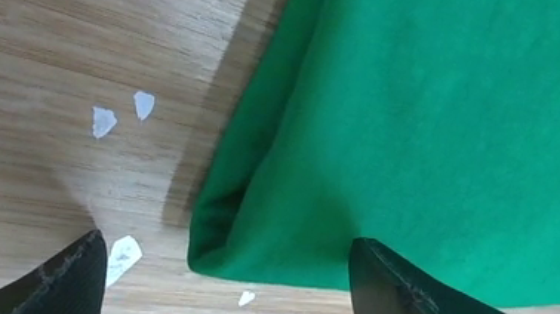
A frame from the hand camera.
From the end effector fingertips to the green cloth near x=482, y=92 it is 0.083 m.
